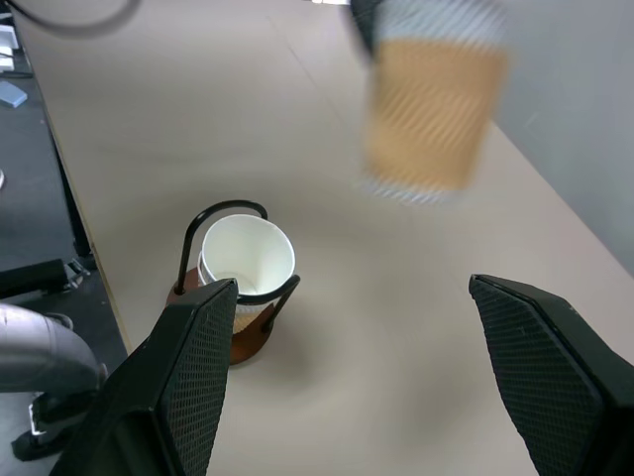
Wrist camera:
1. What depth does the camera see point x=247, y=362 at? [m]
0.361
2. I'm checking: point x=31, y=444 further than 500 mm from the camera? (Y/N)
Y
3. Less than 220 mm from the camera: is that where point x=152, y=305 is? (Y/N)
N
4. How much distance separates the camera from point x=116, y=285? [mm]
356
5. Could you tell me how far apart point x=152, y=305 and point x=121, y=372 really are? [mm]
317
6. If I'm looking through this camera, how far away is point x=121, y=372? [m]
0.064
